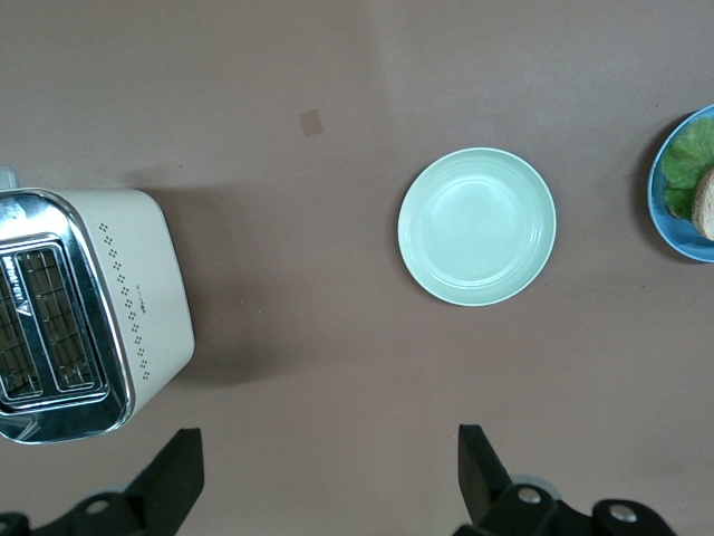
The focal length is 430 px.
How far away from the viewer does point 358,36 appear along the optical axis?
1.729 ft

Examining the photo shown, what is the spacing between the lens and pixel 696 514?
25.43 inches

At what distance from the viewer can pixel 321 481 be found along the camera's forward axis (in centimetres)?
64.6

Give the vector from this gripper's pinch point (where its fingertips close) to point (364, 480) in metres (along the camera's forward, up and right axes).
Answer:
(0.481, -0.249, 0.016)

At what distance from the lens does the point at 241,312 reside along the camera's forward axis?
0.596 metres

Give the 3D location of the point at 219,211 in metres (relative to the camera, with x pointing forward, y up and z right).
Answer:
(0.569, 0.080, -0.186)

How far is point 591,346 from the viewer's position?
598 mm

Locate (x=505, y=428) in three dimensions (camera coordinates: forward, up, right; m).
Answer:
(0.624, -0.226, 0.211)

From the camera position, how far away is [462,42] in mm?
527

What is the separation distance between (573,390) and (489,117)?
39.5cm

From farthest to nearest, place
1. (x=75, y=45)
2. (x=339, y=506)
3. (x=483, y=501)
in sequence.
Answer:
(x=339, y=506)
(x=75, y=45)
(x=483, y=501)

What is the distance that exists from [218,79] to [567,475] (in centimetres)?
73.5

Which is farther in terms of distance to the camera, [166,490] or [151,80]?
[151,80]

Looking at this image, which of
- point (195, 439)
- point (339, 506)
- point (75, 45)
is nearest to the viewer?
point (195, 439)

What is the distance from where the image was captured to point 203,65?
535mm

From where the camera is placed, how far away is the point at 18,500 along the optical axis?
658mm

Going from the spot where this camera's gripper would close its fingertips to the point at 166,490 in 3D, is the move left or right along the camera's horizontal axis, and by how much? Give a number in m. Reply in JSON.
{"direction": "left", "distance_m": 0.045}

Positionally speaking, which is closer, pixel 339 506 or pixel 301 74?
pixel 301 74

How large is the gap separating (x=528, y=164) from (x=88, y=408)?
0.552 metres

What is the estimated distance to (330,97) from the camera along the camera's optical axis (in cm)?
54.1

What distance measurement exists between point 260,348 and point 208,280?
118mm

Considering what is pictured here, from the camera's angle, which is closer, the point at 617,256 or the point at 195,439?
the point at 195,439

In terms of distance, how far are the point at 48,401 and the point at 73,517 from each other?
1.335 ft

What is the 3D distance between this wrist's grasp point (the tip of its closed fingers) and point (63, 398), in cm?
38.6

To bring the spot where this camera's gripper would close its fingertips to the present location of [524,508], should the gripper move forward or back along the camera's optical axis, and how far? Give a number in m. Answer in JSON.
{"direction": "back", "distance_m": 0.065}

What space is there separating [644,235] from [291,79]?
501mm

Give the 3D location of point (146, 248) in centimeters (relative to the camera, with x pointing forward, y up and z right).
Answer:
(49.6, 2.8, -24.7)
